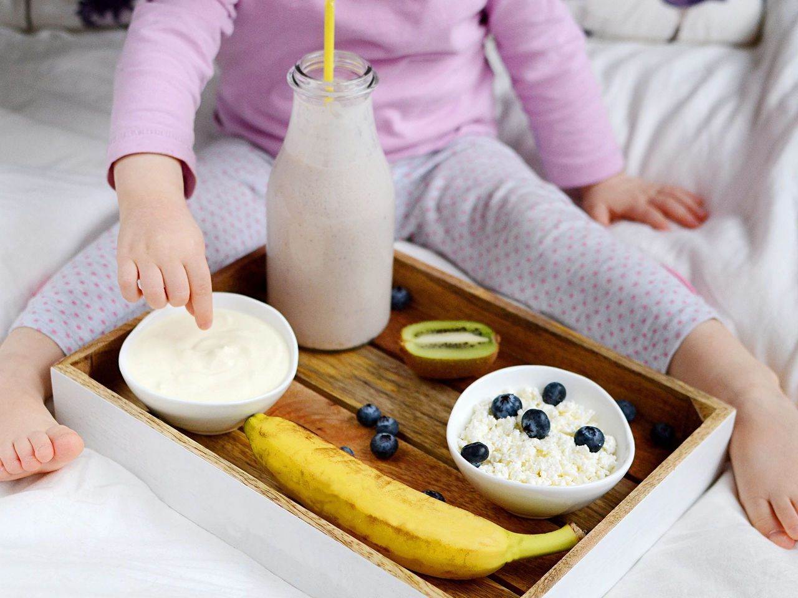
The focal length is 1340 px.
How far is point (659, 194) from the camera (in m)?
1.098
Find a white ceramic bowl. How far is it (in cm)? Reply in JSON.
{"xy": [532, 493], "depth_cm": 72.7}
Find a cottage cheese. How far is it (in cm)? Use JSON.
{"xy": [536, 451], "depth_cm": 75.6}
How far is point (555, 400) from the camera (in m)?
0.796
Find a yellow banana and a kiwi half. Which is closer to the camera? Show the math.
Yellow banana: pixel (390, 507), depth ≈ 70.6 cm
Kiwi half: pixel (449, 349), depth ≈ 85.3 cm
Depths: 70.6 < 85.3
Answer: yellow banana
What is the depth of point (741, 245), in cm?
101.1
